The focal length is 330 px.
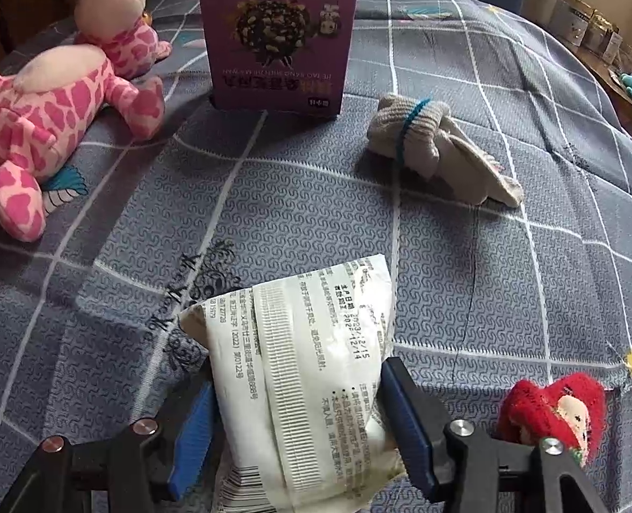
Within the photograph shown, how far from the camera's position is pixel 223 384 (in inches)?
3.87

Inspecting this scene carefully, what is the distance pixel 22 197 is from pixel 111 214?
0.065 metres

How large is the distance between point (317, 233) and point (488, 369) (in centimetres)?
12.1

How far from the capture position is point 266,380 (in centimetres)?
9.9

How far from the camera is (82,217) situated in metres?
0.178

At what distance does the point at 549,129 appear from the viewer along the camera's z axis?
0.909 ft

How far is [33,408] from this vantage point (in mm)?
111

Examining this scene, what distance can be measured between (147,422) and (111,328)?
0.272ft

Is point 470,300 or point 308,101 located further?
point 308,101

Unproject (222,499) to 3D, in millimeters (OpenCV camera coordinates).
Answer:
(-32, 85, 89)

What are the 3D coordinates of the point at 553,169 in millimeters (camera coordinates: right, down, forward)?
(226, -85, 247)

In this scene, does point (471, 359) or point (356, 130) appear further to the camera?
point (356, 130)

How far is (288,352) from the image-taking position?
0.339ft

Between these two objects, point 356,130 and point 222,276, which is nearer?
point 222,276

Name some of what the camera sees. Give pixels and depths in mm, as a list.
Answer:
- grey bundled sock [438,147]: 194 mm
- white packet [304,394]: 98 mm
- small red-haired doll [562,410]: 109 mm
- purple box [277,39]: 189 mm

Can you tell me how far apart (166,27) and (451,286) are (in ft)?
1.747

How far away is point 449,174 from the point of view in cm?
20.2

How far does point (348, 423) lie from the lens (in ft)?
0.312
